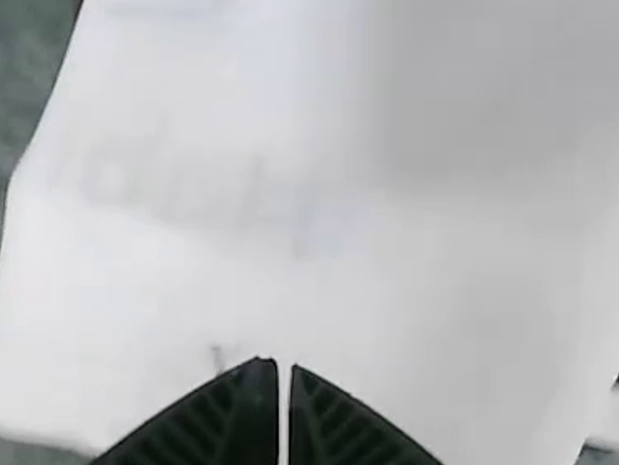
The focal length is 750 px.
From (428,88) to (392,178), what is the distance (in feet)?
0.08

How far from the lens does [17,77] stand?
0.712 feet

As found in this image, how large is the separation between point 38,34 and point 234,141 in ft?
0.25

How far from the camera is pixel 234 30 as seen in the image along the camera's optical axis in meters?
0.18

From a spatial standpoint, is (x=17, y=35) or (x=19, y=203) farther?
(x=17, y=35)

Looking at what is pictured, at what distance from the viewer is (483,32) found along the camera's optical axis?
0.19 metres

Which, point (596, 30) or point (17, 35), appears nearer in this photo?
point (596, 30)

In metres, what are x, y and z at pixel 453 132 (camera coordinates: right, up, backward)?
(0.036, 0.025, -0.188)

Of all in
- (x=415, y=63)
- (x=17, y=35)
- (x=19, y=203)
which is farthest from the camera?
(x=17, y=35)

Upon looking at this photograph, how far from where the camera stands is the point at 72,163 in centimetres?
16.7

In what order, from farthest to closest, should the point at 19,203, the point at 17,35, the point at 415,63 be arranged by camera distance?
the point at 17,35
the point at 415,63
the point at 19,203

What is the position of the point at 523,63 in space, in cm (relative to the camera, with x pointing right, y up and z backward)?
(5.4, 4.2, -18.9)

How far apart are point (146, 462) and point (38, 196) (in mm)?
82

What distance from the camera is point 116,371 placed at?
0.17 m

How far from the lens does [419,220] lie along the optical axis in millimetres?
188

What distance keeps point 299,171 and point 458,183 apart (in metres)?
0.04

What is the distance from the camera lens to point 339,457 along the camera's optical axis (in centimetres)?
10.7

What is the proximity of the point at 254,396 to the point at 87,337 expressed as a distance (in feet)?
0.21

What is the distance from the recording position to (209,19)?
0.18m

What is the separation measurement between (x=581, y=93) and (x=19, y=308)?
0.14m

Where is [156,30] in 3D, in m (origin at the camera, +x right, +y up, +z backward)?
(-0.035, 0.046, -0.175)

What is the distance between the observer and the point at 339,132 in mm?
185

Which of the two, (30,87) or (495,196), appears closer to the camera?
(495,196)
